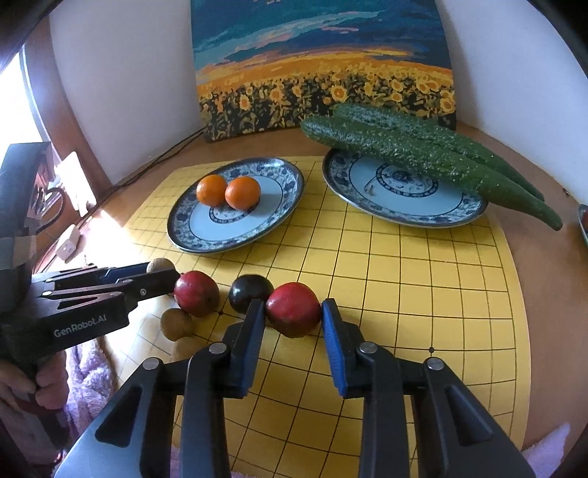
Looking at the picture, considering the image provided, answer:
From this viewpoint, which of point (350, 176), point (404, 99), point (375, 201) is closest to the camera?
point (375, 201)

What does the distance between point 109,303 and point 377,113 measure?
0.289 metres

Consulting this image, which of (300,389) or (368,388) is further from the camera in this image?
(300,389)

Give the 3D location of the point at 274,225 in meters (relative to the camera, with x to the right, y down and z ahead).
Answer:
(-0.016, -0.017, 0.176)

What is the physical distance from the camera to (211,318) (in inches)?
5.82

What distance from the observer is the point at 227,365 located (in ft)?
0.234

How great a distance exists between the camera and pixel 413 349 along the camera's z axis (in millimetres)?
109

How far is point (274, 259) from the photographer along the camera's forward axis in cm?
17.4

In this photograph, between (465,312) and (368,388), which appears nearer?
(368,388)

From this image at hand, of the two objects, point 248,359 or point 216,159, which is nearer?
point 248,359

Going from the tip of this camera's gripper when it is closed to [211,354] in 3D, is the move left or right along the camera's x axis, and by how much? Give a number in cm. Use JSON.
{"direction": "left", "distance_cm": 3.1}

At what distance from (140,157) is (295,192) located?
0.484m

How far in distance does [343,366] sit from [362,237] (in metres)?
0.119

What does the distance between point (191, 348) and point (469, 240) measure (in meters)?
0.221

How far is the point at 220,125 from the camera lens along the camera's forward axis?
0.384 m

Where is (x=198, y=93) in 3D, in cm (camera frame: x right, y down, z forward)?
(-19.8, -31.4, 35.1)

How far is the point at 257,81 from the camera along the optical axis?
1.066ft

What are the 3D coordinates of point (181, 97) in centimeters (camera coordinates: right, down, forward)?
(-26.6, -35.0, 39.3)

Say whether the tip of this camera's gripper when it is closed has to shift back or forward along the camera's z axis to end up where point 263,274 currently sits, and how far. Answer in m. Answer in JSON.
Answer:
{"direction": "forward", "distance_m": 0.036}

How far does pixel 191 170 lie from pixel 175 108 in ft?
0.809

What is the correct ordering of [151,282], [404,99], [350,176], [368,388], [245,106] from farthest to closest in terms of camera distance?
[245,106], [404,99], [350,176], [151,282], [368,388]

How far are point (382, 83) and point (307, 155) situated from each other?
20.2 centimetres

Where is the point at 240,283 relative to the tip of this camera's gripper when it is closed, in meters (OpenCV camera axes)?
(-0.034, -0.014, 0.003)

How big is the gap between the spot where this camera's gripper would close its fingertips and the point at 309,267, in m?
0.041

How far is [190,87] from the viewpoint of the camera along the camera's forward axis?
386 millimetres

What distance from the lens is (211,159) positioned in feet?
1.118

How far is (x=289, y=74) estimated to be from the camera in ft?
1.016
